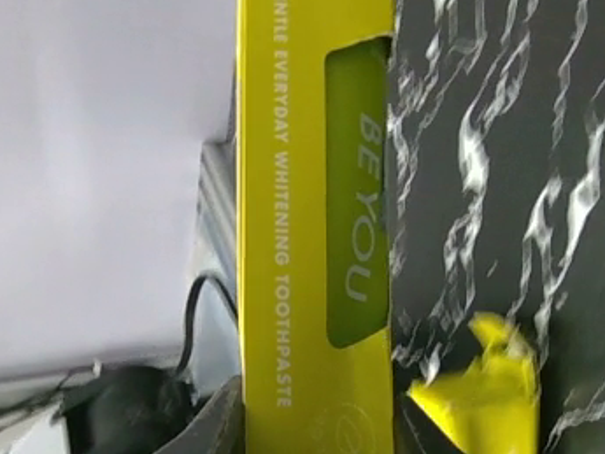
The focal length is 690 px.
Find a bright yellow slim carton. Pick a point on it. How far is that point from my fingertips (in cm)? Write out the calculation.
Where the fingertips would meet: pixel (324, 403), depth: about 14.9 cm
Bright yellow slim carton: pixel (313, 202), depth: about 13.4 cm
Ahead = object depth - fingertip depth = 13.4 - 14.9 = -1.5 cm
Right of the fingertips: about -0.2 cm
Down from the fingertips: about -4.1 cm
Straight-line distance = sqrt(ahead^2 + right^2 + down^2) = sqrt((-1.5)^2 + (-0.2)^2 + (-4.1)^2) = 4.4 cm
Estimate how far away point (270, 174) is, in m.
0.133
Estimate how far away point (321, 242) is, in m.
0.133
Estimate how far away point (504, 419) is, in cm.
24.4
